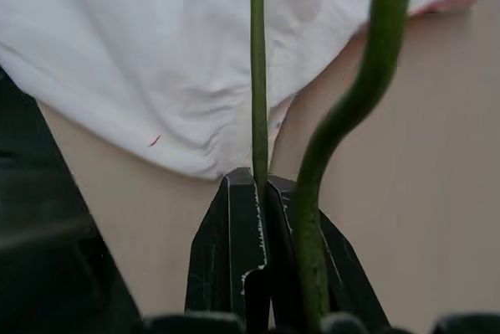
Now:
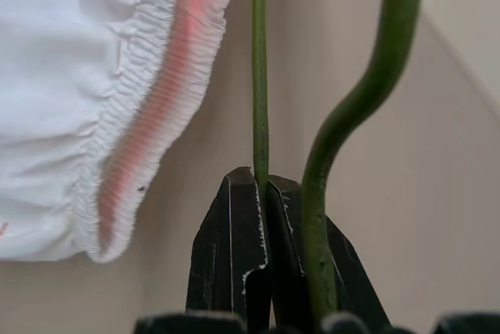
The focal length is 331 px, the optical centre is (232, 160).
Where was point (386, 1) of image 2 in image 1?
on the gripper
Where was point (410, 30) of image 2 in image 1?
on the gripper
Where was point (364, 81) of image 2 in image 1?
on the gripper
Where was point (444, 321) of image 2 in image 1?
on the gripper
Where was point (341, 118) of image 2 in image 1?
on the gripper
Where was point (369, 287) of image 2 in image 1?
on the gripper
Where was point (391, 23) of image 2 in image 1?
on the gripper
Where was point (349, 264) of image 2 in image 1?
on the gripper
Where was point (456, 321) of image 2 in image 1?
on the gripper
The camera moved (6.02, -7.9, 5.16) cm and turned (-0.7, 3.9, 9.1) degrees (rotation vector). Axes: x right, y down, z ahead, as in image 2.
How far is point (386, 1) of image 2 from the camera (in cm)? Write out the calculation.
In image 1: it moves with the camera, so can't triangulate
Estimated depth ≈ 5.1 cm
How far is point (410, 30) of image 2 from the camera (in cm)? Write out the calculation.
In image 1: it moves with the camera, so can't triangulate
Estimated depth ≈ 5.0 cm
